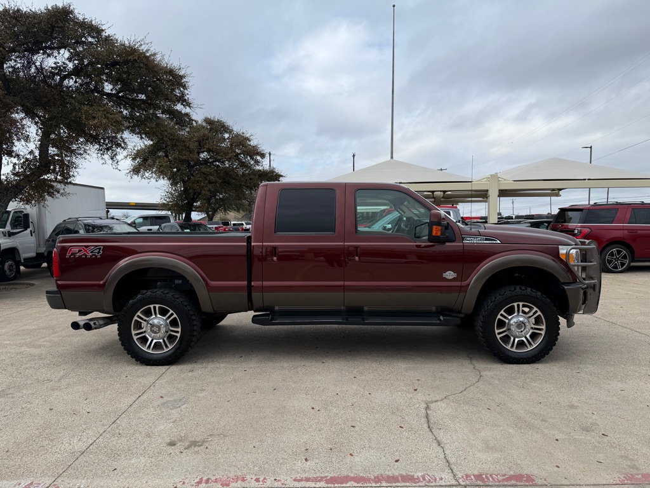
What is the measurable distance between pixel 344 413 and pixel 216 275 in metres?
1.98

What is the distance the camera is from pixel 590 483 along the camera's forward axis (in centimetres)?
254

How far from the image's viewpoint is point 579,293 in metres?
4.29

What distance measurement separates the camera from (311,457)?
2830mm

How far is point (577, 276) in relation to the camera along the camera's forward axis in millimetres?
4367

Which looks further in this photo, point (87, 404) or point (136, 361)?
point (136, 361)

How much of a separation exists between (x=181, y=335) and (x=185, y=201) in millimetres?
21005

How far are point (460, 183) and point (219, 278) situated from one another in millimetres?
19847

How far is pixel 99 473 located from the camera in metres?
2.69

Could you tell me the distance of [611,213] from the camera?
10914 millimetres

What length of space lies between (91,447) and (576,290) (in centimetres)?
453

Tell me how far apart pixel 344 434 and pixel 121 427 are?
173 centimetres

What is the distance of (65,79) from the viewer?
11.3m

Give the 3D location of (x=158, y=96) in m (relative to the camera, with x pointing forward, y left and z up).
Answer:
(12.88, 5.11, 4.53)

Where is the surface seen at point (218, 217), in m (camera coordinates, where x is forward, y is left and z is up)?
(64.31, 16.29, 4.04)

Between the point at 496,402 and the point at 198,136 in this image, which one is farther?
the point at 198,136

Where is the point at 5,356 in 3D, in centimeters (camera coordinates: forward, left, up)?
(500, 380, -134)

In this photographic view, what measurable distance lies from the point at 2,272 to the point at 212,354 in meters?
9.60

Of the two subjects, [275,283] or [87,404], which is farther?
[275,283]

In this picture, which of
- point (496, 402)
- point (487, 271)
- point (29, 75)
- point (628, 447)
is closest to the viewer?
point (628, 447)

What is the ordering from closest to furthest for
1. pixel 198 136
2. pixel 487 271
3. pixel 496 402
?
pixel 496 402 → pixel 487 271 → pixel 198 136

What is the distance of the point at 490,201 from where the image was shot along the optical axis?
22.5 meters

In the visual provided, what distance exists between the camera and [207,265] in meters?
4.46
